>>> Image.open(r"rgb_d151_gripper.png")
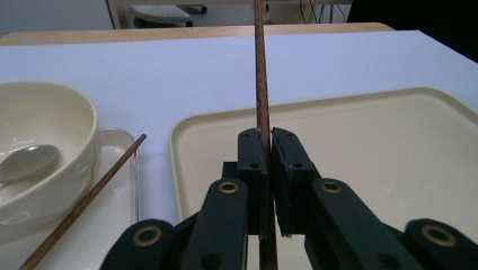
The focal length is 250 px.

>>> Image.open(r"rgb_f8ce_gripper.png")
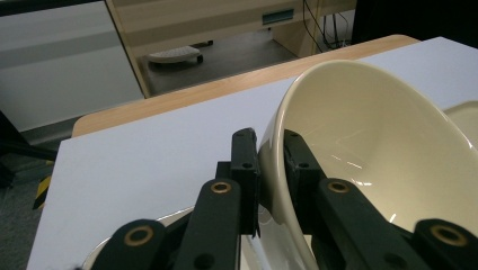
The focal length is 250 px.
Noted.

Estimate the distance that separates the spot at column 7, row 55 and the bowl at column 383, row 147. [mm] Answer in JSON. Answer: {"value_mm": 1521}
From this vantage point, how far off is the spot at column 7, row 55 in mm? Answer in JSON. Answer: {"value_mm": 1094}
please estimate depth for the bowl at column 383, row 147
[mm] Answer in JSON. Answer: {"value_mm": 136}
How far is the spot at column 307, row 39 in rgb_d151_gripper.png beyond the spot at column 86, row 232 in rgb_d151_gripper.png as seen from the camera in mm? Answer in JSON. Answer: {"value_mm": 271}
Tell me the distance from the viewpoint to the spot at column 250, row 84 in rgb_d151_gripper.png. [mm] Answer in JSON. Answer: {"value_mm": 331}
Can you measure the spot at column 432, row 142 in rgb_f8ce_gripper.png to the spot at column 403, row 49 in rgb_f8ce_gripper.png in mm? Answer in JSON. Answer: {"value_mm": 514}
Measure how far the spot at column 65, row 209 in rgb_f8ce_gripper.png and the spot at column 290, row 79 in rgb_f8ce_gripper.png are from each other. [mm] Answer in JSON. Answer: {"value_mm": 406}
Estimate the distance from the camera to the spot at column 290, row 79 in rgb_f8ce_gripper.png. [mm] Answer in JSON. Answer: {"value_mm": 470}
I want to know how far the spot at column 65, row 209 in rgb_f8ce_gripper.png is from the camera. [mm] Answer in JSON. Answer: {"value_mm": 289}
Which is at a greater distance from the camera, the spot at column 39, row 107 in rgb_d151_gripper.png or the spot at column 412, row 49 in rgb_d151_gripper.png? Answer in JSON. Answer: {"value": "spot at column 412, row 49 in rgb_d151_gripper.png"}
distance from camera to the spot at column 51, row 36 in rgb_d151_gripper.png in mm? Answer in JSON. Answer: {"value_mm": 411}
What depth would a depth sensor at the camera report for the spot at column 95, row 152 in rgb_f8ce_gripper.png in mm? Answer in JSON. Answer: {"value_mm": 360}
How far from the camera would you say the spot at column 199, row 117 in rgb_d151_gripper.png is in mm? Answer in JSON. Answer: {"value_mm": 261}
